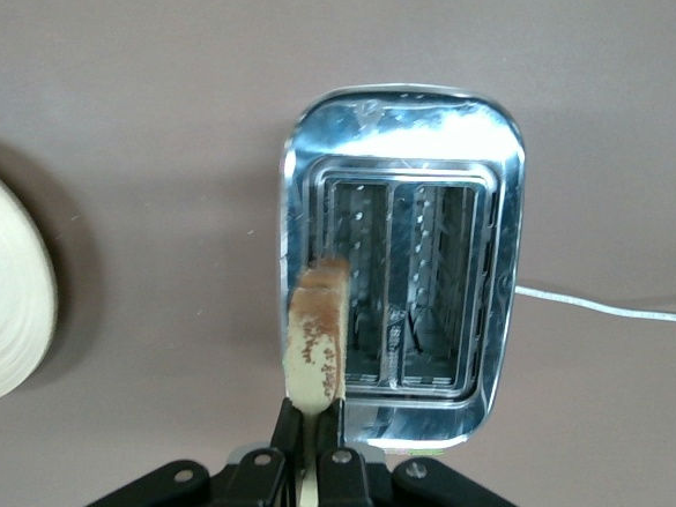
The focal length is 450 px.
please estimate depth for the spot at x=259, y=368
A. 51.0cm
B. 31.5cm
A
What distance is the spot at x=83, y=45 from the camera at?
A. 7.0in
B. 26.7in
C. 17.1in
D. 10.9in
C
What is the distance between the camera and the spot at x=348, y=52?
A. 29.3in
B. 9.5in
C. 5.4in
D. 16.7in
D
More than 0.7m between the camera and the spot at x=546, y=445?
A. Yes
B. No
B
